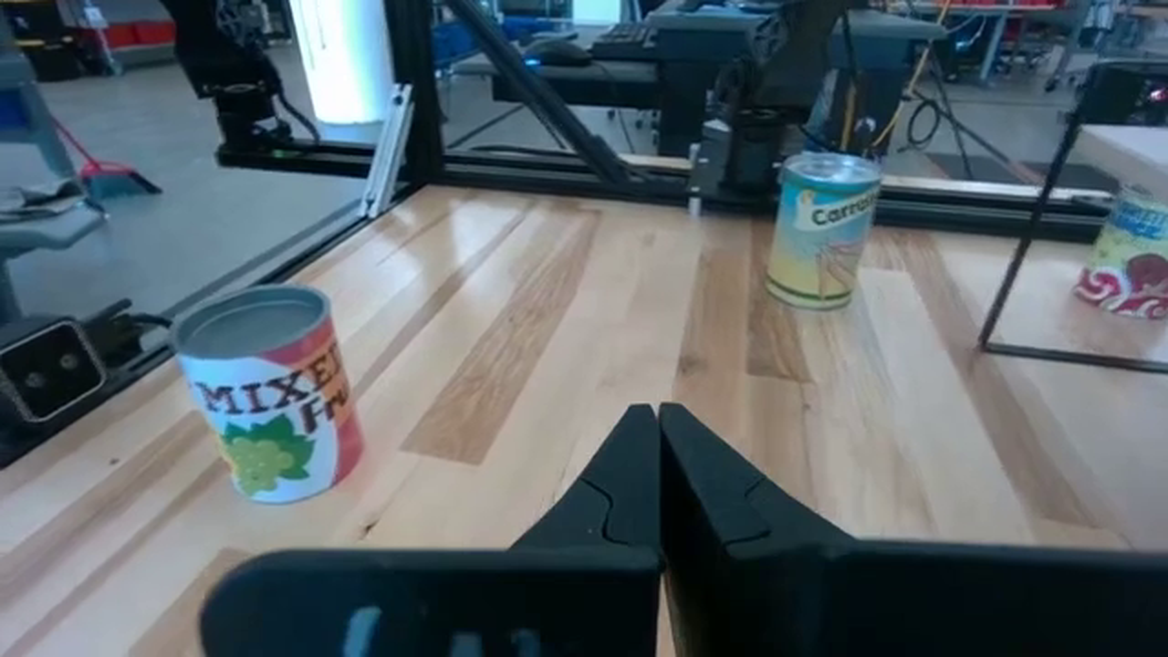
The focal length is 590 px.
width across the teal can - 6 centimeters
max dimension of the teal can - 11 centimeters
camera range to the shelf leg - 36 centimeters
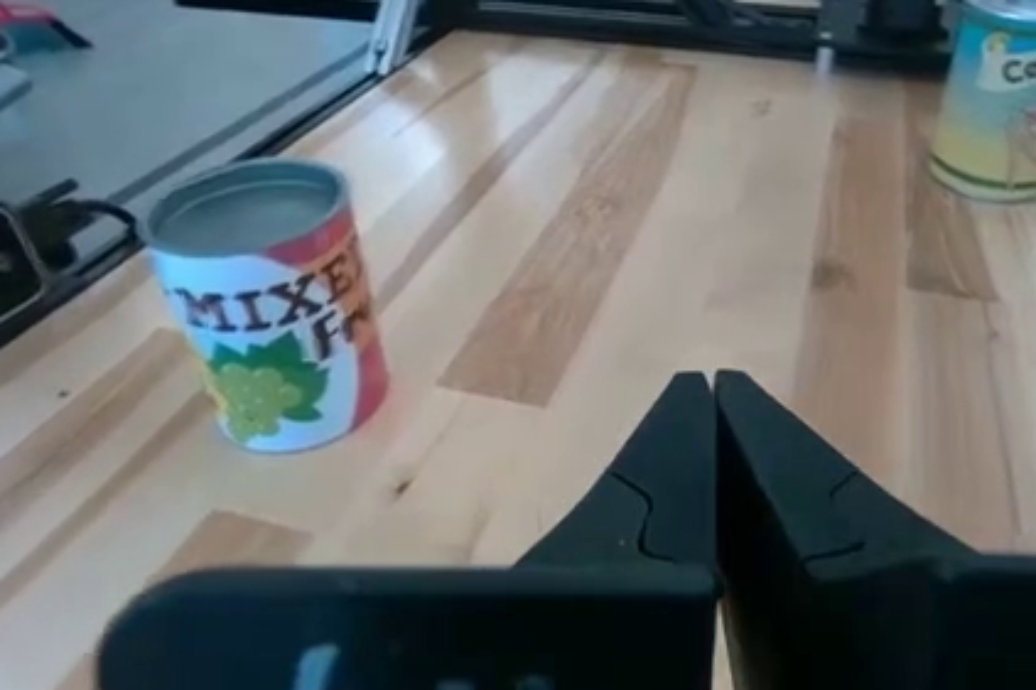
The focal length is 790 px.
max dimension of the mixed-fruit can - 10 centimeters
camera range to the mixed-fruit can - 24 centimeters
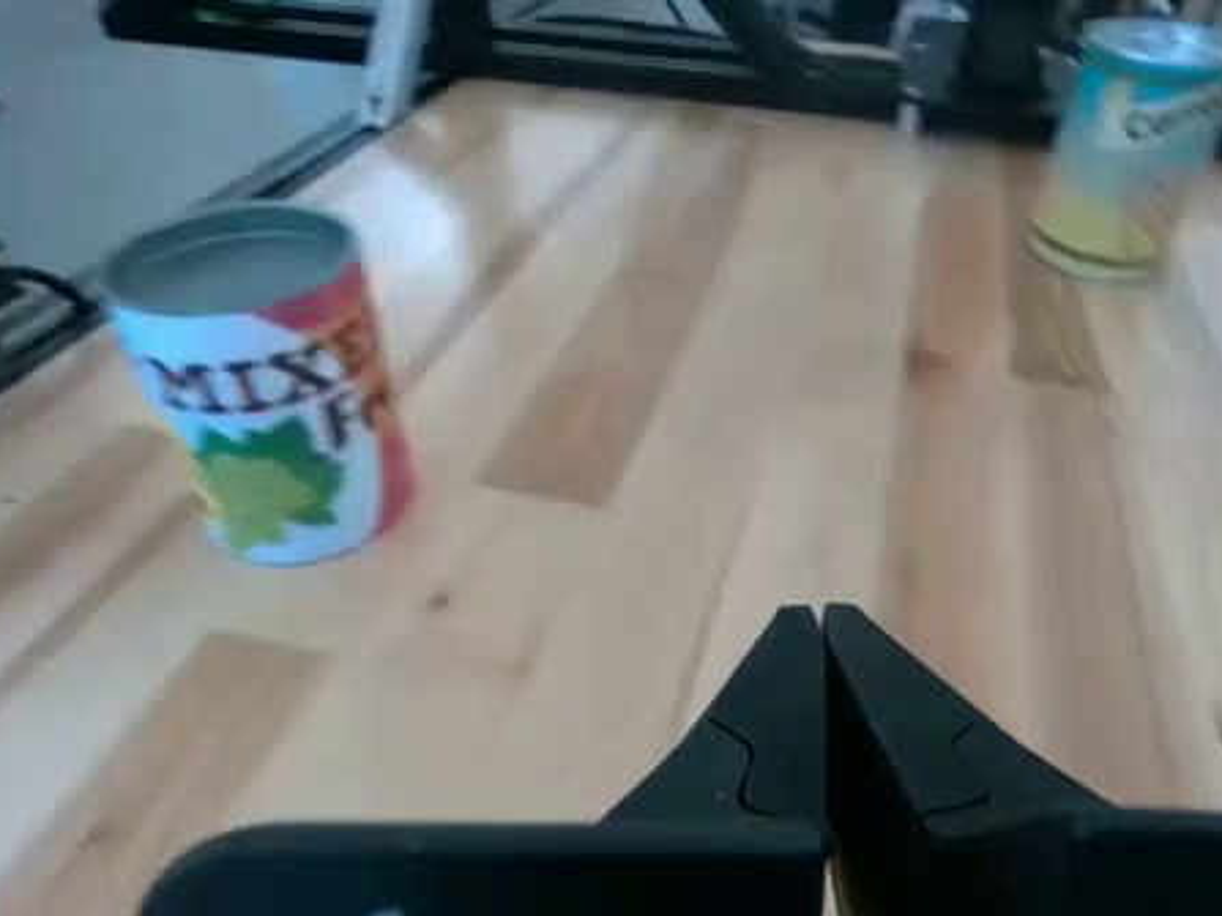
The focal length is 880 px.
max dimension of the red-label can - 10 centimeters
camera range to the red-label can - 22 centimeters
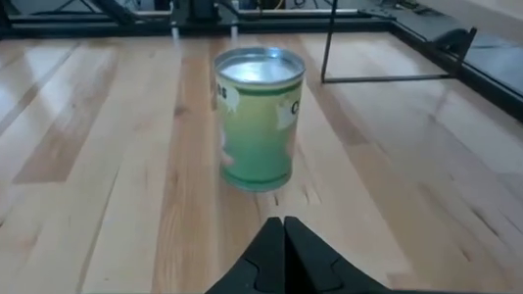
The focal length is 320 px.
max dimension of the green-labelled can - 12 centimeters
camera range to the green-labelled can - 23 centimeters
